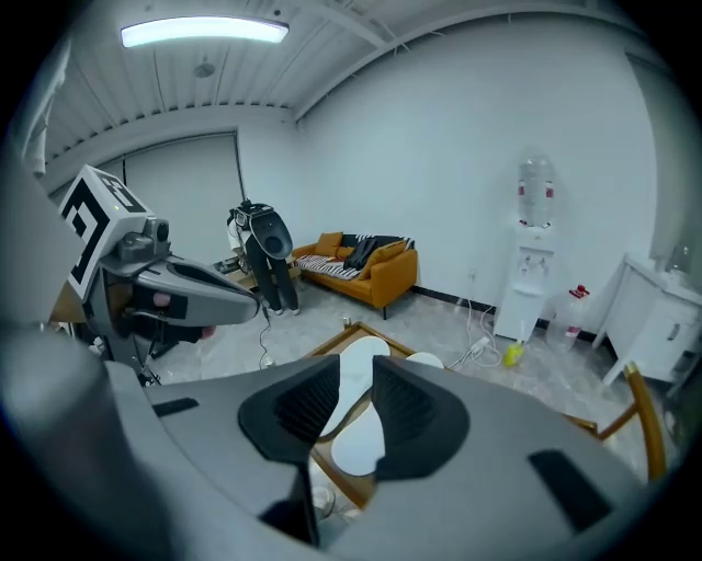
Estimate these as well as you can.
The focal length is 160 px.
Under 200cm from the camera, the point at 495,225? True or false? True.
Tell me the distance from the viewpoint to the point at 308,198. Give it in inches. From the viewpoint of this photo, the point at 308,198 is 101.6in away.
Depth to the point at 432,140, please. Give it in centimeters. The camera is separated from the point at 432,140 by 111.9cm.
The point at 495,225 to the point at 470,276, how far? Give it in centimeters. The segment joining the point at 495,225 and the point at 470,276 has a length of 51.0cm.
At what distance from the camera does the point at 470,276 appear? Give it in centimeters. The point at 470,276 sits 134.1cm from the camera.
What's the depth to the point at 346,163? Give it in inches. From the viewpoint of this photo, the point at 346,163 is 74.4in away.
